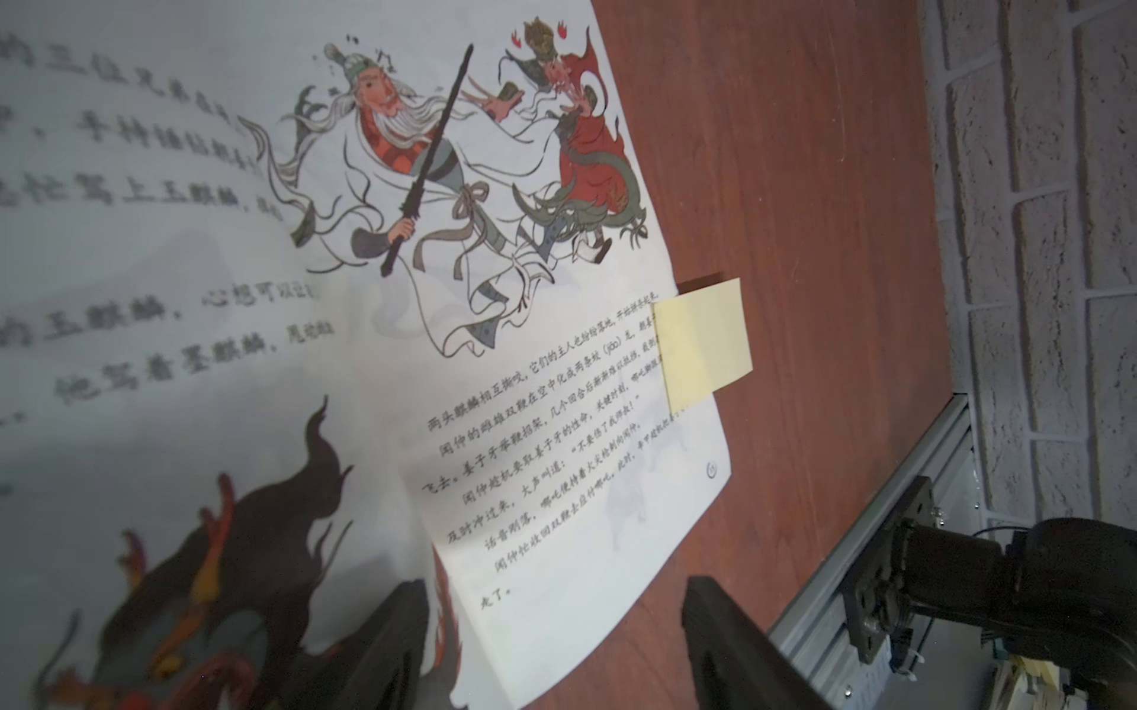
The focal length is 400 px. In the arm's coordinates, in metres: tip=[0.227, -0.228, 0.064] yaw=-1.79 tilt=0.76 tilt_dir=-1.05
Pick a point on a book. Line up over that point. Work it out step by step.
Book: pixel (553, 491)
Where the gripper would land: (474, 515)
Gap right in the image ≈ 0.033 m
Gap up in the image ≈ 0.003 m
Image right, in the arm's axes = (cos(yaw), sin(yaw)) = (cos(-1.79), sin(-1.79)) = (-0.217, -0.976)
Image up, in the arm's axes = (-sin(yaw), cos(yaw)) = (0.976, -0.217)
Move = gap right × image right + gap up × image up = 0.033 × (-0.217, -0.976) + 0.003 × (0.976, -0.217) = (-0.004, -0.033) m
Target = tip + move = (0.227, -0.228) + (-0.004, -0.033) = (0.223, -0.261) m
Distance to move = √((-0.004)² + (-0.033)²) = 0.033 m
Lined up before the move (within 0.02 m)? 0.033 ≥ 0.02, so no
